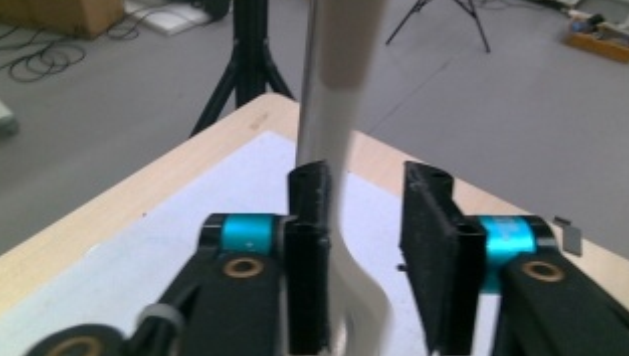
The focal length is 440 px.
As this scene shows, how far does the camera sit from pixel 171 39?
81.08 inches

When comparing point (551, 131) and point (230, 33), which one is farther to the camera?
point (230, 33)

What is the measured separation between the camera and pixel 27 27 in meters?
2.001

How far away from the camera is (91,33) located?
6.463ft

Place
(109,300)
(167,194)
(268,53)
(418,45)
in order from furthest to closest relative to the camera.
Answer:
(418,45)
(268,53)
(167,194)
(109,300)

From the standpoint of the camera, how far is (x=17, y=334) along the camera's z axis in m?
0.345

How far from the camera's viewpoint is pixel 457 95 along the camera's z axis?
6.639 ft

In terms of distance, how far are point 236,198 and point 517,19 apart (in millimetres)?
3007

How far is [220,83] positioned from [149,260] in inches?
43.12

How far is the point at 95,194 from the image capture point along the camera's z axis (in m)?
1.305

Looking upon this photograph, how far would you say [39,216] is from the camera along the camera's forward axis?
4.003 ft

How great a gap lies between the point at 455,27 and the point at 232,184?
252.6 cm

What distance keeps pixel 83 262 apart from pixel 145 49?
1.788 metres

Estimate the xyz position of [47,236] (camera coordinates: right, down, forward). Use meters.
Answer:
(-0.257, 0.056, 0.423)

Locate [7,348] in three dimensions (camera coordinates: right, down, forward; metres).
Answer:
(-0.235, 0.131, 0.336)

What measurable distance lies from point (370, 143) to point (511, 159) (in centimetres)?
131.0

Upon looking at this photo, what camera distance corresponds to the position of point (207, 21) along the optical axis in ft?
7.249

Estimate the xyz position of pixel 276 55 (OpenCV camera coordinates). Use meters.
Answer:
(-0.181, -0.584, 2.082)

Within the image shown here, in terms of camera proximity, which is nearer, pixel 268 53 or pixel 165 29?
pixel 268 53

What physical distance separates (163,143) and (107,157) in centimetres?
18.1

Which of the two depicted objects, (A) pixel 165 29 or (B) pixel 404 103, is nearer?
(B) pixel 404 103

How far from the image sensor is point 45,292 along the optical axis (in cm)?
37.3

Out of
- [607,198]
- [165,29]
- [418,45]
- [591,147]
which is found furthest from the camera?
[418,45]
